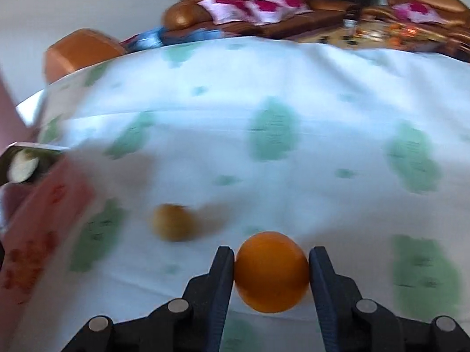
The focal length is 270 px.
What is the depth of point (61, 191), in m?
0.162
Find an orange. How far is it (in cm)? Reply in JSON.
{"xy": [272, 278], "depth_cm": 10.9}
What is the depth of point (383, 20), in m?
2.449
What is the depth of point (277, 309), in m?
0.113
